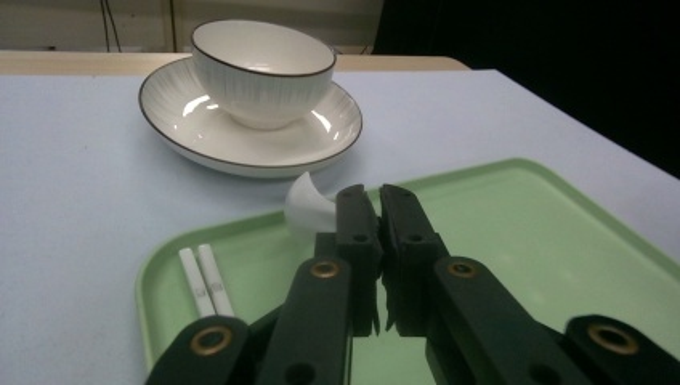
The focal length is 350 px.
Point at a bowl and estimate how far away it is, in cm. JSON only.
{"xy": [273, 85], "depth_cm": 24.2}
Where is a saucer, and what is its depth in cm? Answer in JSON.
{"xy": [239, 149], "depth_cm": 27.5}
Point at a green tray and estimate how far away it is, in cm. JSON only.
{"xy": [576, 267], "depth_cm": 26.9}
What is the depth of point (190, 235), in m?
0.196
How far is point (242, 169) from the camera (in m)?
0.232
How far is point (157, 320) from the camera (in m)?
0.164
